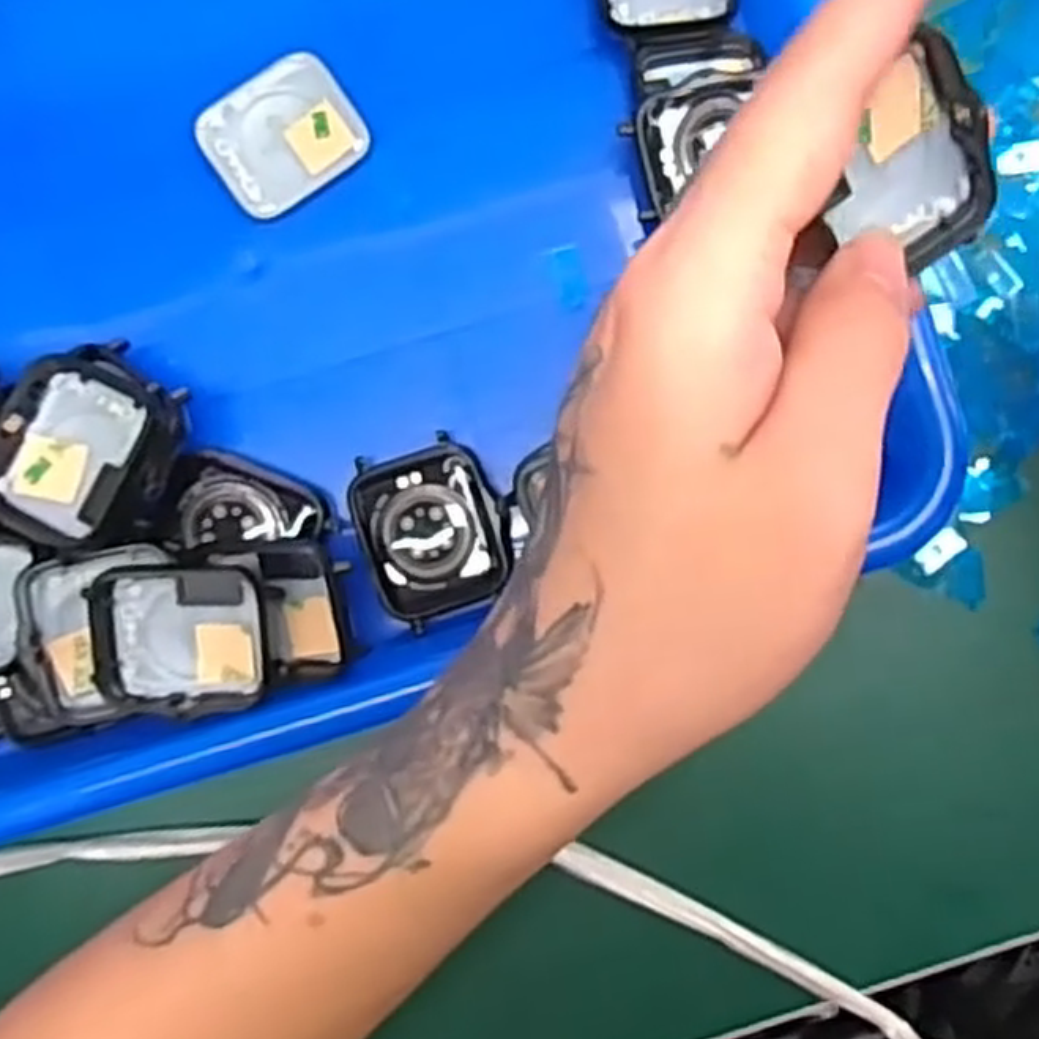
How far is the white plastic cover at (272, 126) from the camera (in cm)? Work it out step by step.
Edges: (219, 181), (346, 93)
Real size ≈ 4.1 cm
Apparent size = √((346 - 219)² + (181 - 93)²) = 155 px
Focal length ≈ 1100 px
Depth = focal length × real size / apparent size = 1100 × 4.1 / 155 = 29.1 cm
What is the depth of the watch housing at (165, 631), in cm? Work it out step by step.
Edges: (90, 637), (265, 637)
Real size ≈ 4.5 cm
Apparent size = 265 - 90 = 175 px
Depth = focal length × real size / apparent size = 1100 × 4.5 / 175 = 28.3 cm
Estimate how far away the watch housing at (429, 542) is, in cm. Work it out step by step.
Edges: (404, 455), (464, 609)
Real size ≈ 4.5 cm
Apparent size = √((464 - 404)² + (609 - 455)²) = 165 px
Depth = focal length × real size / apparent size = 1100 × 4.5 / 165 = 30.0 cm
